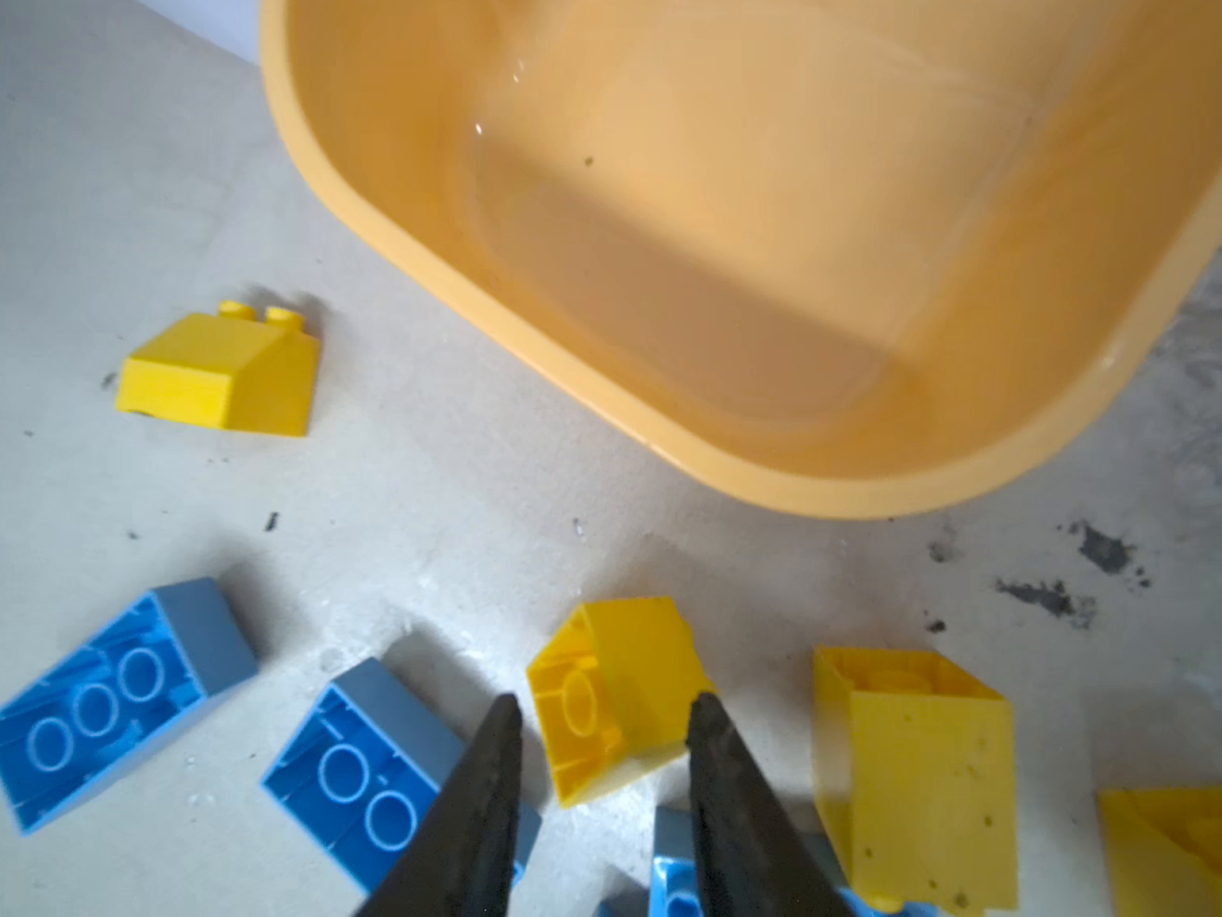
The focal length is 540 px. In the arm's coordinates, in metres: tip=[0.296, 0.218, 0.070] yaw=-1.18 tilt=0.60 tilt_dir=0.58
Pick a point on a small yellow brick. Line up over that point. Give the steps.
Small yellow brick: pixel (620, 681)
Spot straight below the gripper: (607, 718)
Offset right in the image ≈ 0.002 m
Offset up in the image ≈ 0.005 m
Image right, in the arm's axes = (cos(yaw), sin(yaw)) = (cos(-1.18), sin(-1.18)) = (0.381, -0.925)
Image up, in the arm's axes = (-sin(yaw), cos(yaw)) = (0.925, 0.381)
Move = offset right * image right + offset up * image up = 0.002 * (0.381, -0.925) + 0.005 * (0.925, 0.381) = (0.005, 0.000) m
New position = tip + move = (0.296, 0.218) + (0.005, 0.000) = (0.301, 0.218) m
Length of the move = sqrt(0.005^2 + 0.000^2) = 0.005 m
Lined up already (within 0.02 m)? 0.005 < 0.02, so yes
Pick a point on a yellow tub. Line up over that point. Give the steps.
Yellow tub: pixel (760, 485)
Spot straight below the gripper: (607, 718)
Offset right in the image ≈ 0.028 m
Offset up in the image ≈ 0.041 m
Image right, in the arm's axes = (cos(yaw), sin(yaw)) = (cos(-1.18), sin(-1.18)) = (0.381, -0.925)
Image up, in the arm's axes = (-sin(yaw), cos(yaw)) = (0.925, 0.381)
Move = offset right * image right + offset up * image up = 0.028 * (0.381, -0.925) + 0.041 * (0.925, 0.381) = (0.049, -0.010) m
New position = tip + move = (0.296, 0.218) + (0.049, -0.010) = (0.345, 0.208) m
Length of the move = sqrt(0.049^2 + (-0.010)^2) = 0.050 m
Lined up already (within 0.02 m)? 0.050 >= 0.02, so no
